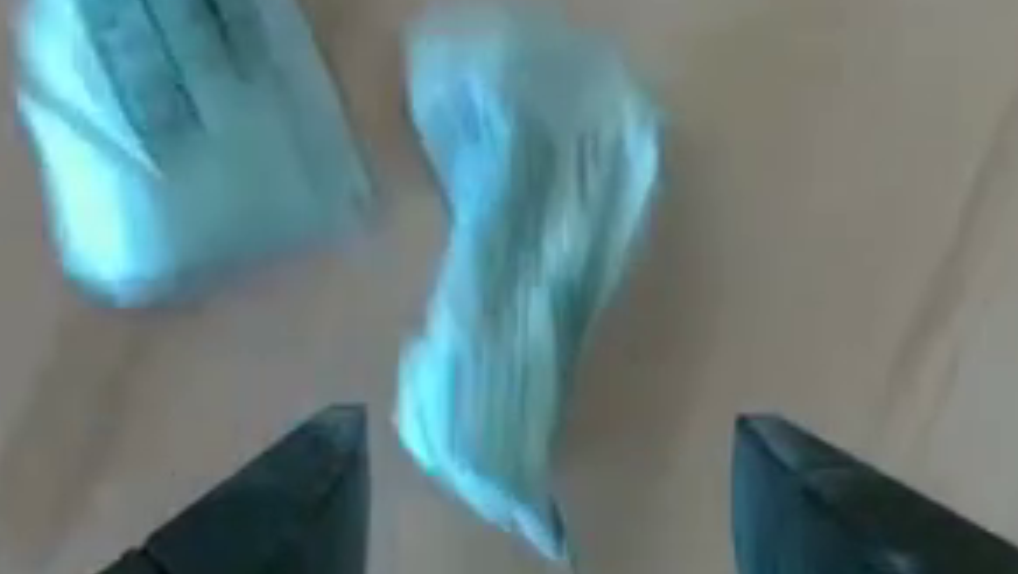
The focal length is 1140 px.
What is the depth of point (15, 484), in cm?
11.5
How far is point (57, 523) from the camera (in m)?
0.116
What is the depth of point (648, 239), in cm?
12.6
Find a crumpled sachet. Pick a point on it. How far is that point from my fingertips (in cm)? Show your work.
Where the fingertips would meet: at (566, 477), depth ≈ 11.0 cm
Crumpled sachet: at (526, 267), depth ≈ 11.8 cm
Forward = object depth - fingertip depth = 11.8 - 11.0 = 0.8 cm
Right of the fingertips ≈ -0.3 cm
Down from the fingertips ≈ -2.0 cm
Distance = √(forward² + right² + down²) = √(0.8² + (-0.3)² + (-2.0)²) = 2.2 cm
